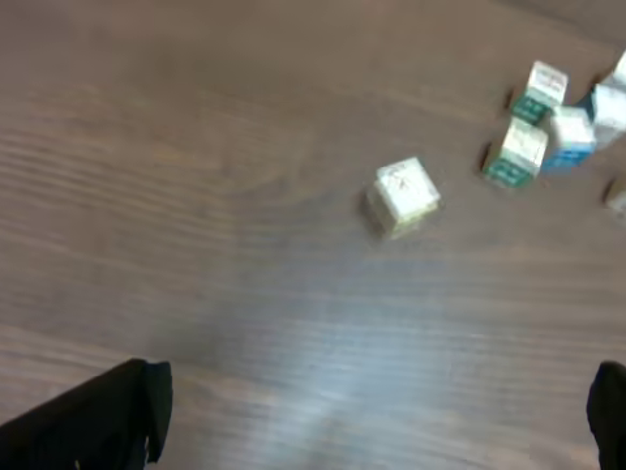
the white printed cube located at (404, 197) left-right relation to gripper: right
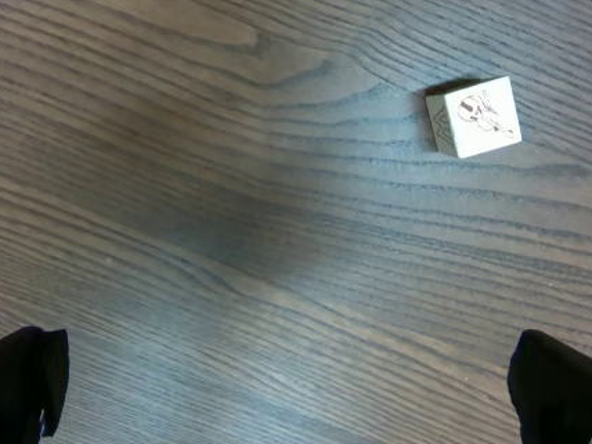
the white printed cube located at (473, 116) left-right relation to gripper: right
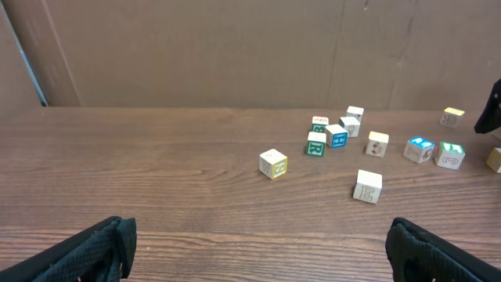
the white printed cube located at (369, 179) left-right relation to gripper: right
